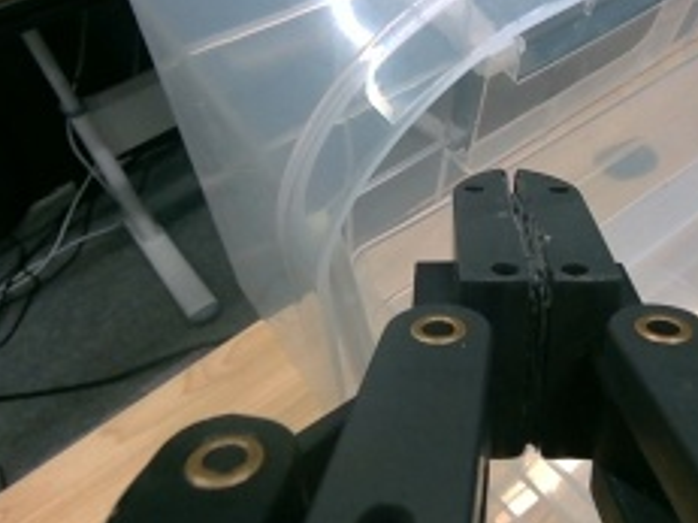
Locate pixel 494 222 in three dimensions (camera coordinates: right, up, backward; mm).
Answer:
(23, 6, -100)

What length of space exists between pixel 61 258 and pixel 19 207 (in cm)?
25.9

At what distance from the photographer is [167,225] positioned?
1775 mm

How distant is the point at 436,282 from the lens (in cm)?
9.5

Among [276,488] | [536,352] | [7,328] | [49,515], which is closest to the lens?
[276,488]

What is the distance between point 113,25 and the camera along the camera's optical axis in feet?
5.575

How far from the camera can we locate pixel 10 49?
1.745 metres

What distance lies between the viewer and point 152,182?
1952 mm

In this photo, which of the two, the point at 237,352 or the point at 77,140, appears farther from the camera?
the point at 77,140

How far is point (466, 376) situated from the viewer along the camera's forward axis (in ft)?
0.226

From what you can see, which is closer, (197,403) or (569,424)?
(569,424)

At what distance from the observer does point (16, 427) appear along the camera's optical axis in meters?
1.395

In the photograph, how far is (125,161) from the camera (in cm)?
205.1

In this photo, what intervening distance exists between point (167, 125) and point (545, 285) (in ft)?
5.387

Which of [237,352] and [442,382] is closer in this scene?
[442,382]

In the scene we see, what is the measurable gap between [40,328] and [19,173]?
1.687ft

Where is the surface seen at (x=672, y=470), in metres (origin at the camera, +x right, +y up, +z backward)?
(0.030, -0.020, -0.058)

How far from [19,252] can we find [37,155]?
0.264m

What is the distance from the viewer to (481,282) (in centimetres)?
8.4

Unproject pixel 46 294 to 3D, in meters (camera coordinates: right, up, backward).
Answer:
(-0.698, -0.076, -1.689)

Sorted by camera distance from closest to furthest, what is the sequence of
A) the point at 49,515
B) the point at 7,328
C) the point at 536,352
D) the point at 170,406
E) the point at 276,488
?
the point at 276,488
the point at 536,352
the point at 49,515
the point at 170,406
the point at 7,328

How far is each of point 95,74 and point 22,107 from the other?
0.243m
